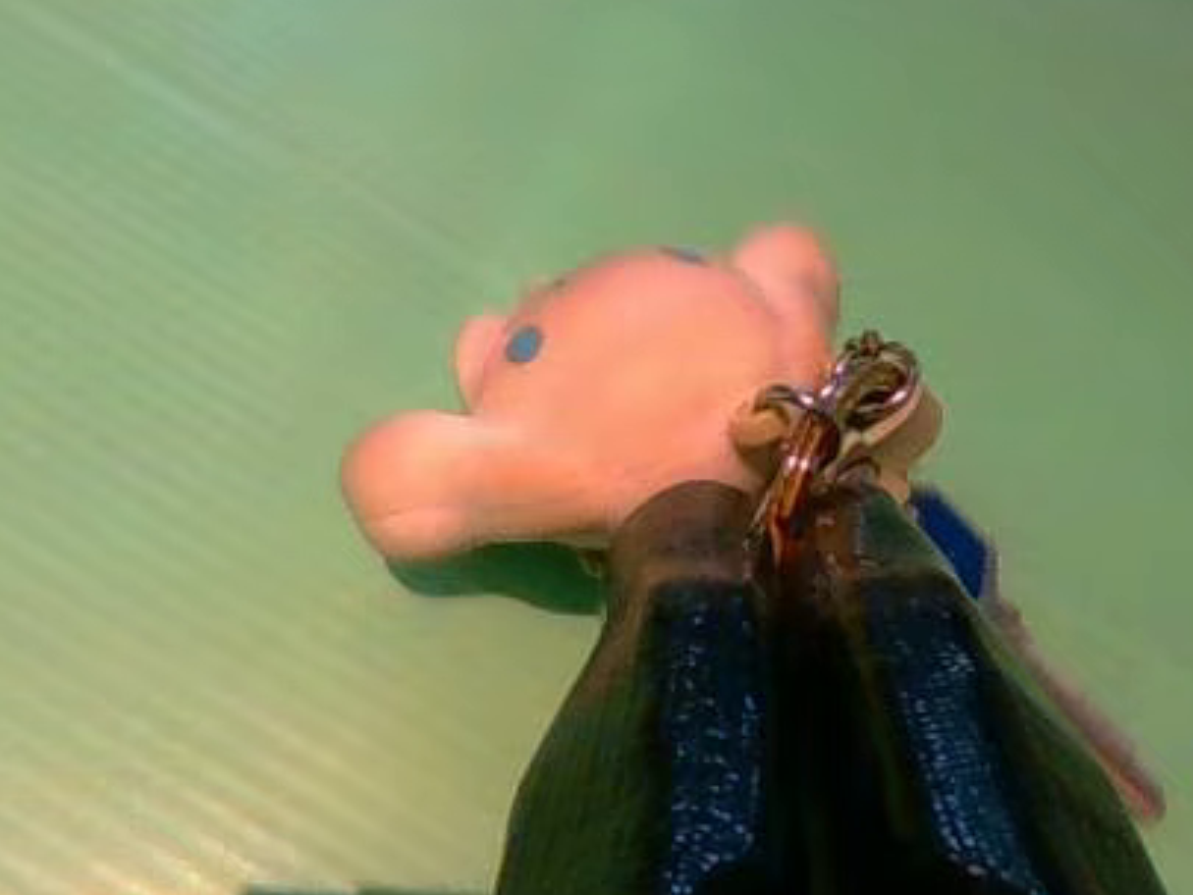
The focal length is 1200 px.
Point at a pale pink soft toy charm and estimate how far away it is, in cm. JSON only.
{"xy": [602, 390], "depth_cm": 11.7}
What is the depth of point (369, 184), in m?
0.139
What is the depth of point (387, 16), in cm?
15.2
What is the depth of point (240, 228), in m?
0.133
